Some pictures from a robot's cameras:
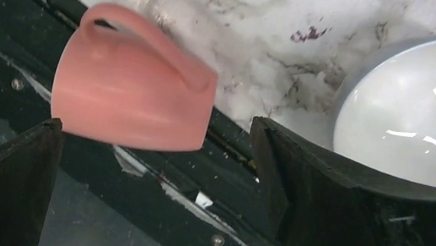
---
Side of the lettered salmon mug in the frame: left.
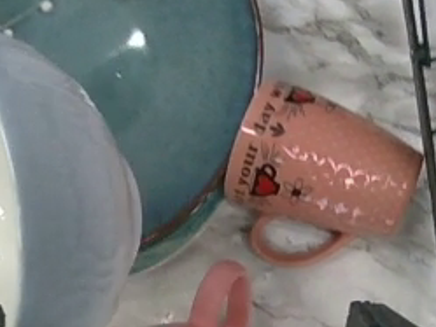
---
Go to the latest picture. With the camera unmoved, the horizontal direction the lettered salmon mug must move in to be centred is left.
